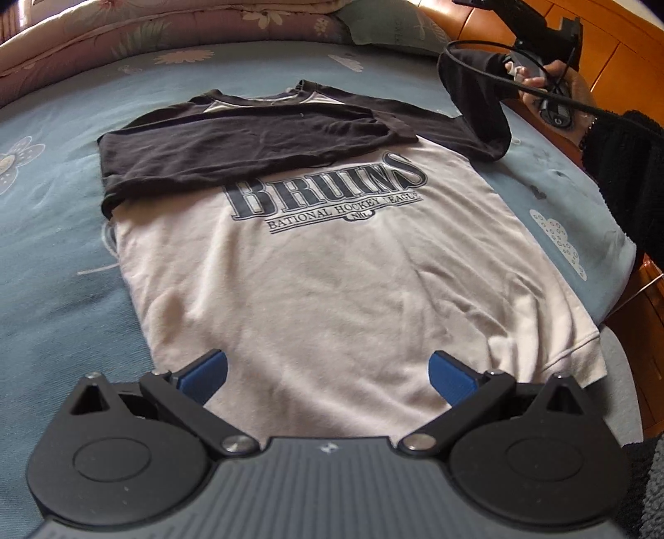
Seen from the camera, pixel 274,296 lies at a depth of 0.222 meters.
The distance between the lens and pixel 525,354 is 0.229 meters.
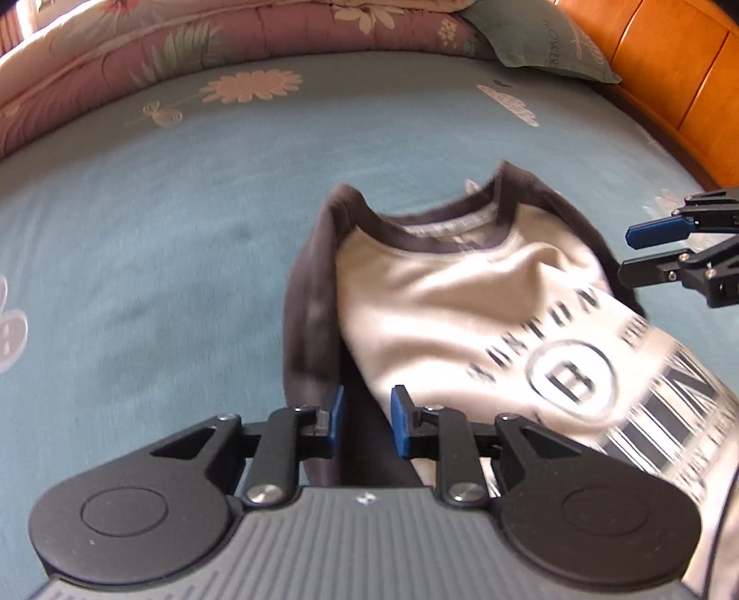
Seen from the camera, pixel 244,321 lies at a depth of 0.205 meters.
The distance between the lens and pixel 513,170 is 0.246 meters.
